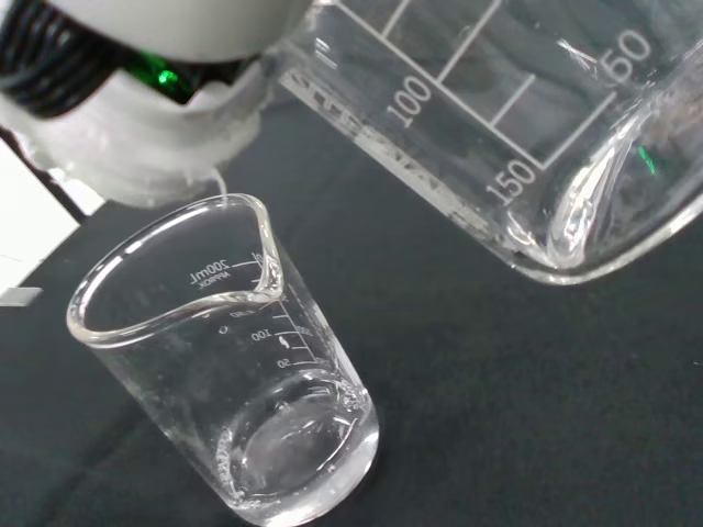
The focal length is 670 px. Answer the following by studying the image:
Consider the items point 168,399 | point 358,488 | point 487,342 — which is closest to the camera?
point 168,399

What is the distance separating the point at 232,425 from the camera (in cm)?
20.7

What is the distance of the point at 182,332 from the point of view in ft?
0.609

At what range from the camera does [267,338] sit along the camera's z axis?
0.200m

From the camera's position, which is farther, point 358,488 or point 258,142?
point 258,142

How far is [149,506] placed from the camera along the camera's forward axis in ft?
0.867

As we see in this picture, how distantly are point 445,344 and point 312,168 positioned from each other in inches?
8.76

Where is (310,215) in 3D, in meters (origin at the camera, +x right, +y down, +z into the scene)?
(-0.027, -0.030, 0.407)

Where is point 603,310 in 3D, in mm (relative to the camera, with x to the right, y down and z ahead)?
(94, 17, 254)

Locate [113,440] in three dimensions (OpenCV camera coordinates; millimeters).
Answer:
(-109, 80, 306)

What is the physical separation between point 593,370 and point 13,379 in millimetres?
319

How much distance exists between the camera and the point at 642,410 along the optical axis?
8.43 inches

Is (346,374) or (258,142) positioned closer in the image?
(346,374)

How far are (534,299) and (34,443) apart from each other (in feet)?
0.810

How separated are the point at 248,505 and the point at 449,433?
0.073 metres

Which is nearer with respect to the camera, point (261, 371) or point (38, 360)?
point (261, 371)

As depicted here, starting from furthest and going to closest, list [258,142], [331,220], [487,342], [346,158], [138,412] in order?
[258,142], [346,158], [331,220], [138,412], [487,342]

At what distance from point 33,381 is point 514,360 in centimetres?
27.2

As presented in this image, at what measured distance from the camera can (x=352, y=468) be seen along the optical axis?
23.1 cm

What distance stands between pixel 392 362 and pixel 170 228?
105 millimetres

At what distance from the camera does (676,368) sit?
0.221 meters

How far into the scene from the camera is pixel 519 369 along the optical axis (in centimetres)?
24.7

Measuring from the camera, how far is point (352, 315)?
31.1 centimetres
